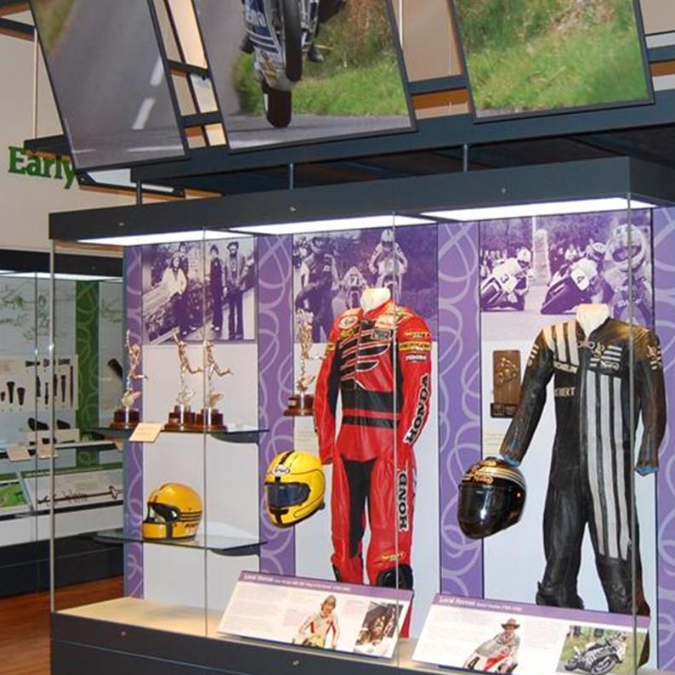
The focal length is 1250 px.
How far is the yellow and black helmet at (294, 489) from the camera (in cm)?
621.1
